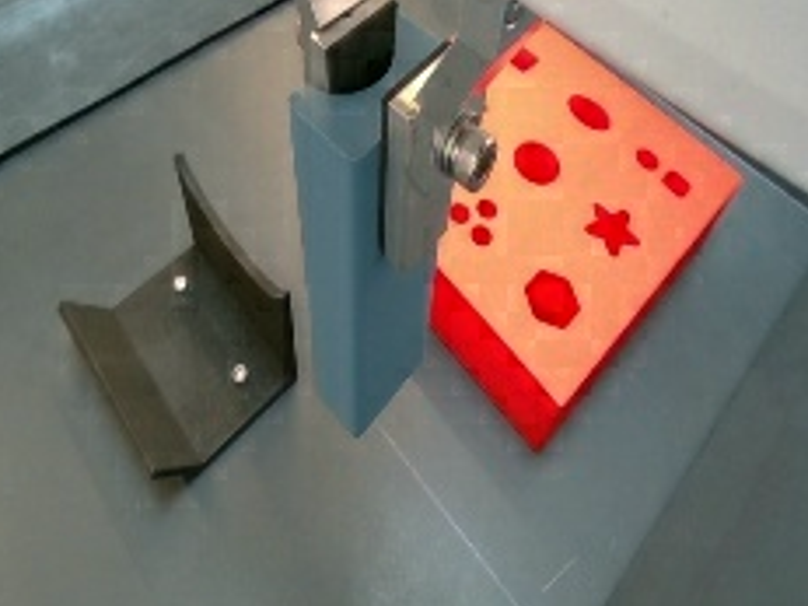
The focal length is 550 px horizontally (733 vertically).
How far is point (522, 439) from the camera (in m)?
0.37
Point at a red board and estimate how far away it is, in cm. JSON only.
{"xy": [596, 197], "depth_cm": 39.6}
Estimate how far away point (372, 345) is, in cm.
18.0
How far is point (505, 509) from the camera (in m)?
0.34
